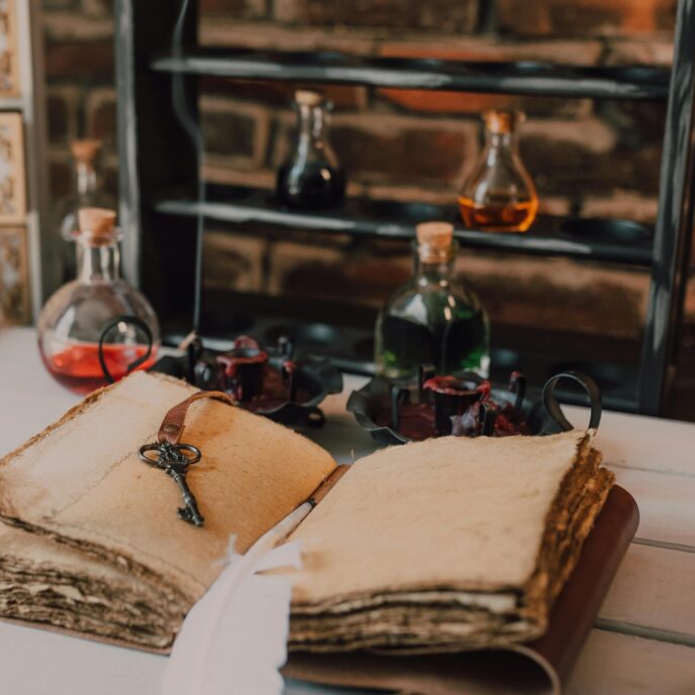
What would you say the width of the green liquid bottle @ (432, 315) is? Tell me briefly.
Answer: It measures about 6.4 centimetres.
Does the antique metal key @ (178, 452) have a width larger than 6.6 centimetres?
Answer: No
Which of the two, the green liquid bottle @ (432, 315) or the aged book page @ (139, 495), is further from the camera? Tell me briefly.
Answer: The green liquid bottle is further away.
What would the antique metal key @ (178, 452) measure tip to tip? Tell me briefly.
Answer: My estimate is 5.6 centimetres.
